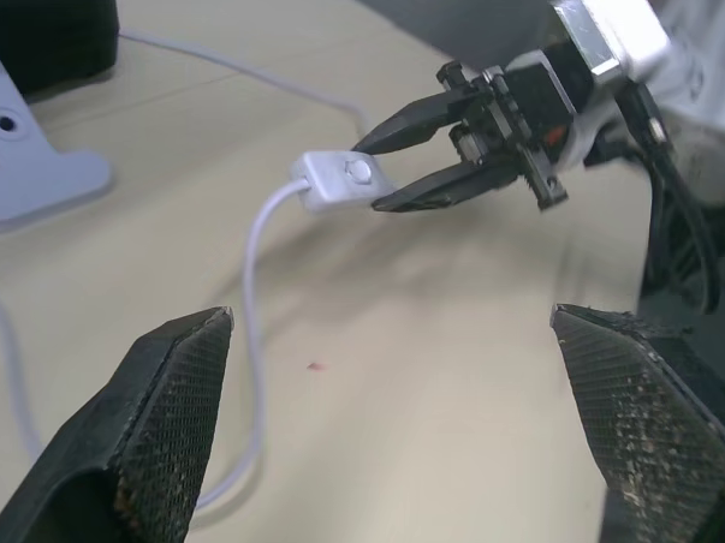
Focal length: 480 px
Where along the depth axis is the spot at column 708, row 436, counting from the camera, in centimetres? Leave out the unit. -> 6.0
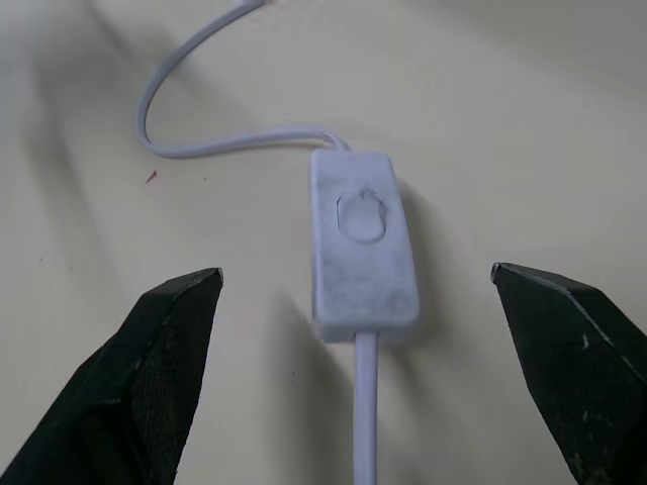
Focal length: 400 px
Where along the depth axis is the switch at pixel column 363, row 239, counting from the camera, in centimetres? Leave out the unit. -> 10.8
